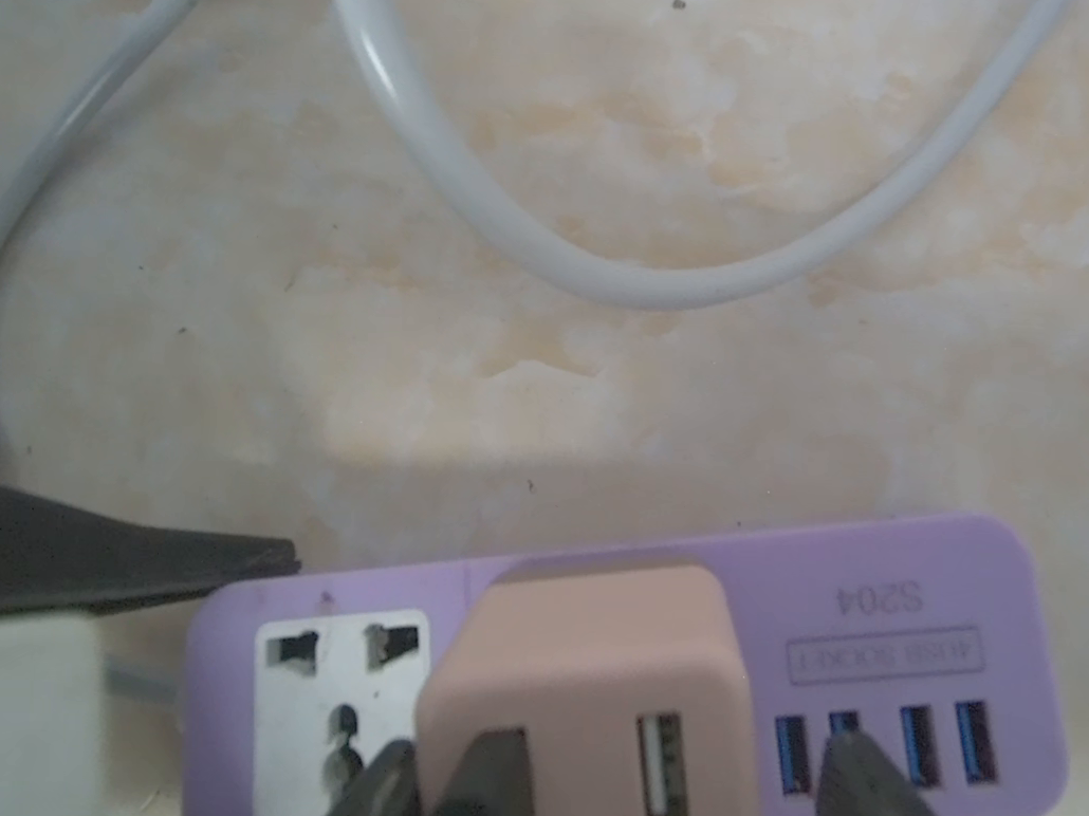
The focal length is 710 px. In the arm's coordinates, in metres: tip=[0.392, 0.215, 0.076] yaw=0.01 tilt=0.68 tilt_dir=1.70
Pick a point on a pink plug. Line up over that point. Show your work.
Pink plug: at (592, 653)
Where the gripper would land: (633, 734)
Offset right in the image ≈ -0.003 m
Offset up in the image ≈ 0.013 m
Image right, in the arm's axes = (cos(yaw), sin(yaw)) = (cos(0.01), sin(0.01)) = (1.000, 0.010)
Image up, in the arm's axes = (-sin(yaw), cos(yaw)) = (-0.010, 1.000)
Move = offset right × image right + offset up × image up = -0.003 × (1.000, 0.010) + 0.013 × (-0.010, 1.000) = (-0.003, 0.013) m
Goal = tip + move = (0.392, 0.215) + (-0.003, 0.013) = (0.389, 0.228) m
Distance to move = √((-0.003)² + 0.013²) = 0.013 m
Lined up before the move (within 0.02 m)? 0.013 < 0.02, so yes
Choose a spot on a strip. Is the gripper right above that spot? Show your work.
Strip: at (888, 653)
Where the gripper would land: (633, 734)
Offset right in the image ≈ 0.039 m
Offset up in the image ≈ 0.007 m
Image right, in the arm's axes = (cos(yaw), sin(yaw)) = (cos(0.01), sin(0.01)) = (1.000, 0.010)
Image up, in the arm's axes = (-sin(yaw), cos(yaw)) = (-0.010, 1.000)
Move = offset right × image right + offset up × image up = 0.039 × (1.000, 0.010) + 0.007 × (-0.010, 1.000) = (0.039, 0.007) m
Goal = tip + move = (0.392, 0.215) + (0.039, 0.007) = (0.431, 0.222) m
Distance to move = √(0.039² + 0.007²) = 0.040 m
Lined up (within 0.02 m)? 0.040 ≥ 0.02, so no
